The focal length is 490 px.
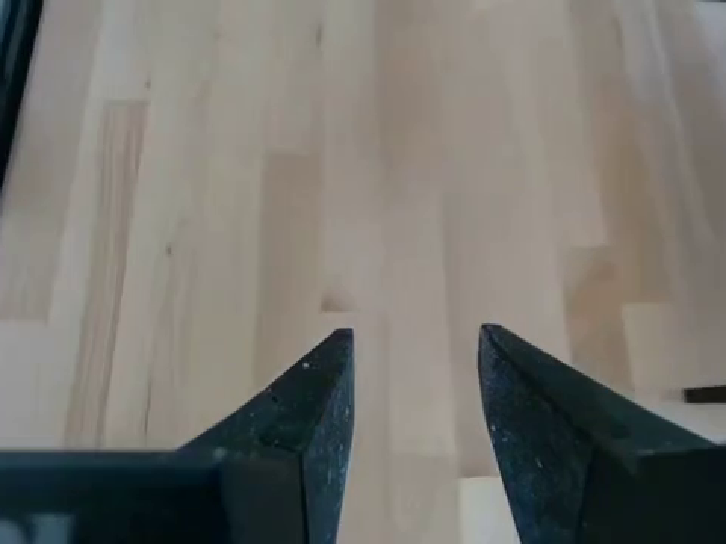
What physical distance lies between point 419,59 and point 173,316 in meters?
0.299

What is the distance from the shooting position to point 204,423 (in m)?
0.328

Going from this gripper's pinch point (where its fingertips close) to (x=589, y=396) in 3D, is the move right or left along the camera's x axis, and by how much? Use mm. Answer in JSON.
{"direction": "right", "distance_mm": 21}

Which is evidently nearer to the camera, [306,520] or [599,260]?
[306,520]

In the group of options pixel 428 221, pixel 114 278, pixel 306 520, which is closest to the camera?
pixel 306 520

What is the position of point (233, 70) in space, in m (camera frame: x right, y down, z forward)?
(-0.108, -0.169, 0.411)

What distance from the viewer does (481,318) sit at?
1.212 ft

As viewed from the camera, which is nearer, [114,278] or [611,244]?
[114,278]

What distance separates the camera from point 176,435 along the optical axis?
0.324 metres

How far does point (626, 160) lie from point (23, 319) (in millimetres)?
488

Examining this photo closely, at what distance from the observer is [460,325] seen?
1.201 ft

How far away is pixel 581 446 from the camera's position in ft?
0.206

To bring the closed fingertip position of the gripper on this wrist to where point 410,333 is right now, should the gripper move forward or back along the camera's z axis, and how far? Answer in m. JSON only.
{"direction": "forward", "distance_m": 0.252}

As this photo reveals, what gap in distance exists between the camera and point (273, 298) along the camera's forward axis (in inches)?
14.07

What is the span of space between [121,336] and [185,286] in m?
0.053

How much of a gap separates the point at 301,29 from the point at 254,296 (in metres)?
0.244

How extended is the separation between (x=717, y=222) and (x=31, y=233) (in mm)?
547

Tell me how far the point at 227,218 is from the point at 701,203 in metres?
0.398

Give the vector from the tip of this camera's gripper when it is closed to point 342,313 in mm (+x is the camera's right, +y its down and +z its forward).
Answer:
(-26, 12, 251)

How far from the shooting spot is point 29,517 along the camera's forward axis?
0.039 m

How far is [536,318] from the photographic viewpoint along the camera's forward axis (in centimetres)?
37.4

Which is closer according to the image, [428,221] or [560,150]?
[428,221]

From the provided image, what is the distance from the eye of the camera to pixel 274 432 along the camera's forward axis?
62 mm

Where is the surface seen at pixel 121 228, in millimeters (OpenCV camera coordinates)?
(-177, -32, 361)

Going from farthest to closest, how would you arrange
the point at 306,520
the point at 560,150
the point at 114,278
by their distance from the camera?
the point at 560,150, the point at 114,278, the point at 306,520

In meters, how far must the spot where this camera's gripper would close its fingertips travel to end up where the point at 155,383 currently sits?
0.276

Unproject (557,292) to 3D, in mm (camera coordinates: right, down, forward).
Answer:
(152, 16, 382)
